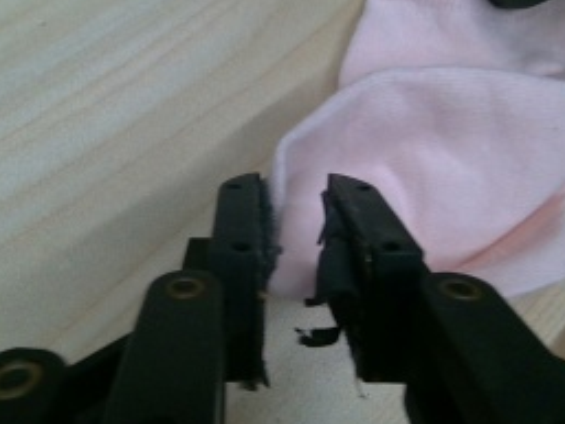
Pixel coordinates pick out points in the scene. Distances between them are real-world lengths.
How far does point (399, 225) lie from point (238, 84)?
6.8 cm

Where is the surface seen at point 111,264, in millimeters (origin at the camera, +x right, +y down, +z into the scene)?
(-41, 13, 112)

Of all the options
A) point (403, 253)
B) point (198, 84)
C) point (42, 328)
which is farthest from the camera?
point (198, 84)

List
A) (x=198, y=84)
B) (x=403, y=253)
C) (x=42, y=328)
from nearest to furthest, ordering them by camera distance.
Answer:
(x=403, y=253)
(x=42, y=328)
(x=198, y=84)

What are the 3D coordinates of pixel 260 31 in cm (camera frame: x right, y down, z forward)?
(-0.6, -5.2, 13.4)

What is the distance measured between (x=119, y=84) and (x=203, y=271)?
2.80 inches

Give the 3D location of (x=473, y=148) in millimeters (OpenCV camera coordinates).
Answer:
(45, -15, 115)

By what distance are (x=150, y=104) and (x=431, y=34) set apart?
0.284 ft

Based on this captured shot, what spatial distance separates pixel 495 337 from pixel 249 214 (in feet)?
0.14

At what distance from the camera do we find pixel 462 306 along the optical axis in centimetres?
6.8

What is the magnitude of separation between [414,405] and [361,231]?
27 millimetres

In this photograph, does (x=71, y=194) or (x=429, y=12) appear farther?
(x=429, y=12)

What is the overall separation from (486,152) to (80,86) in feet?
0.33

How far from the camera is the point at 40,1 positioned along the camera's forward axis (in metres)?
0.12

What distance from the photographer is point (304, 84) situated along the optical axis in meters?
0.14

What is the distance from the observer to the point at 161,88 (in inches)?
4.83

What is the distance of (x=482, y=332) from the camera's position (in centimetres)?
6.3

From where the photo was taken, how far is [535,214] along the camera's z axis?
0.411ft

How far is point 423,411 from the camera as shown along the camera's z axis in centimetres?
7.2

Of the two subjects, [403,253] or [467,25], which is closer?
[403,253]

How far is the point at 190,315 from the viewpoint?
63mm

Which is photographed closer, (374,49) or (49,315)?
(49,315)

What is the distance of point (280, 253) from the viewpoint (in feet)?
0.33
